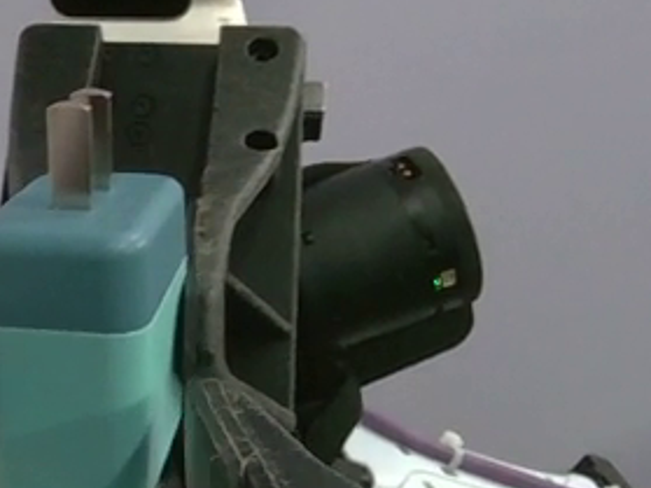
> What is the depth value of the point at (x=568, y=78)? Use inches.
29.4 in
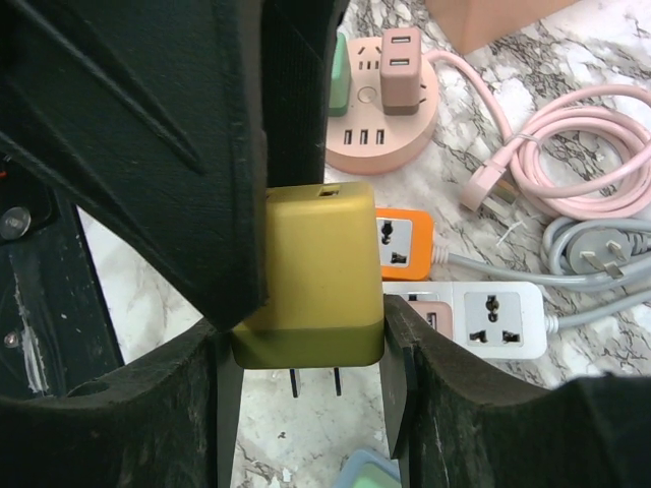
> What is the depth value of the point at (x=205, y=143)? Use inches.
3.3 in
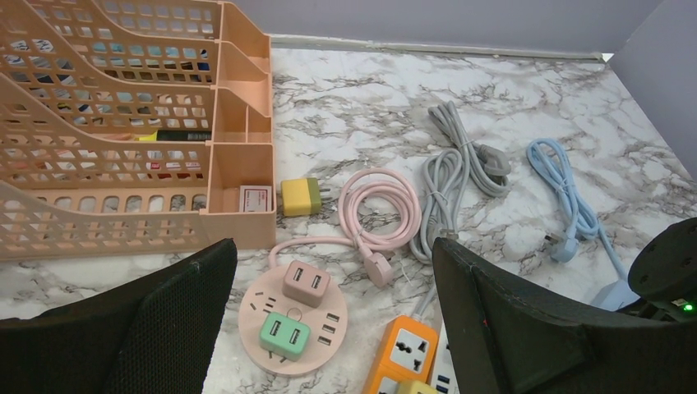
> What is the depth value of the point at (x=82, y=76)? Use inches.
14.5 in
